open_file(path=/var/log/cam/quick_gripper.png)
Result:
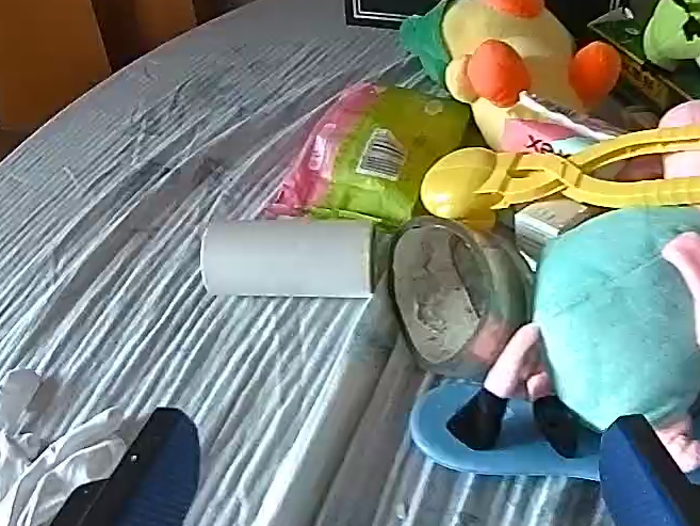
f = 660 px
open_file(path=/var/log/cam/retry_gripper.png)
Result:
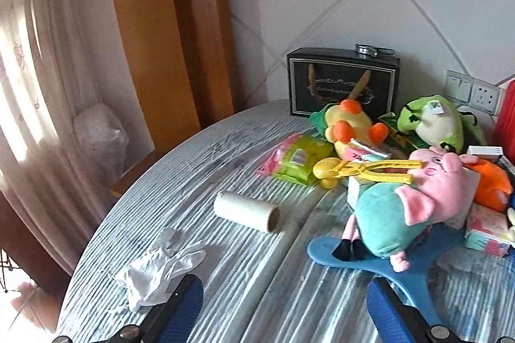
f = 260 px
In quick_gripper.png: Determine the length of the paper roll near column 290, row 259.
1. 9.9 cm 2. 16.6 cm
1. 9.9 cm
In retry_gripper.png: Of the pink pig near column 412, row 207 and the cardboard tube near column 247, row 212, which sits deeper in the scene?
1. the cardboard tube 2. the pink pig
1. the cardboard tube
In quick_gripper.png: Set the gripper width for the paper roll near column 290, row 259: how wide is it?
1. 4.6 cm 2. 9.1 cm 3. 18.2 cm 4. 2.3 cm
1. 4.6 cm
